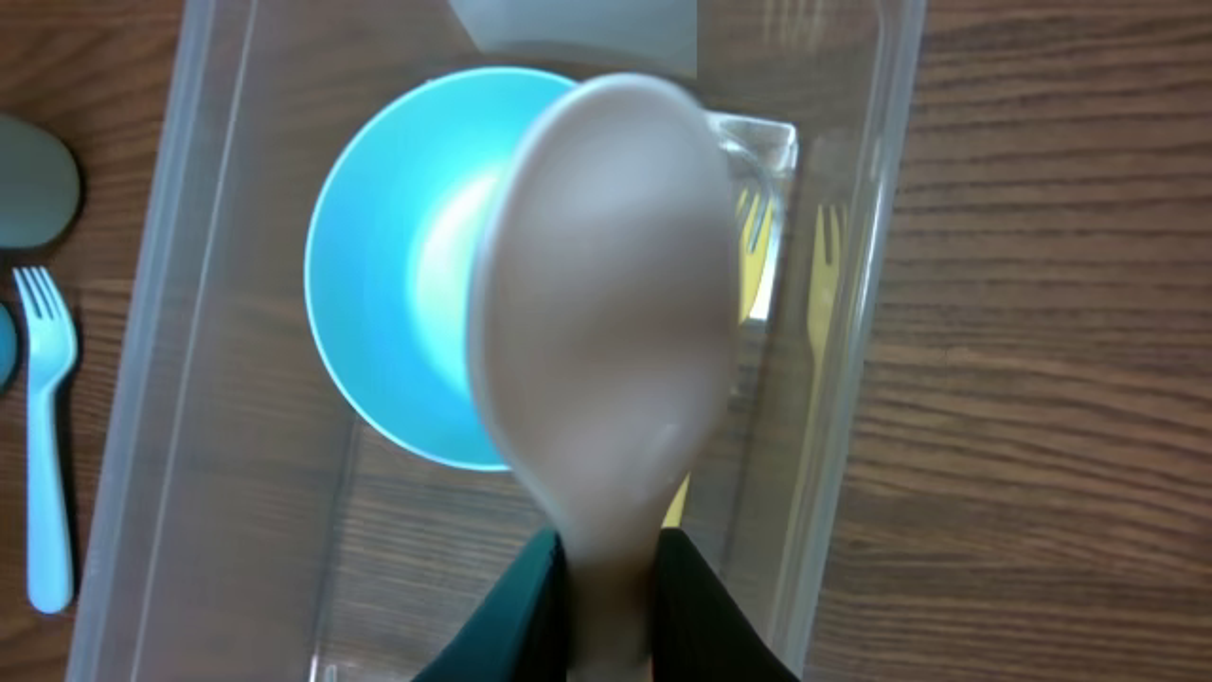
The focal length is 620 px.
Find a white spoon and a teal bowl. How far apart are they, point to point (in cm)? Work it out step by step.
White spoon: at (603, 287), depth ≈ 8.9 cm
Teal bowl: at (409, 186), depth ≈ 21.0 cm
Gap across the image ≈ 7.9 cm
Depth gap = 21.0 - 8.9 = 12.1 cm
Distance = sqrt(gap across the image^2 + depth gap^2) = sqrt(7.9^2 + 12.1^2) = 14.5 cm
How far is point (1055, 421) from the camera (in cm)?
21.1
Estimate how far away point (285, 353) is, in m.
0.218
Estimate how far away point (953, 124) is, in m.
0.219
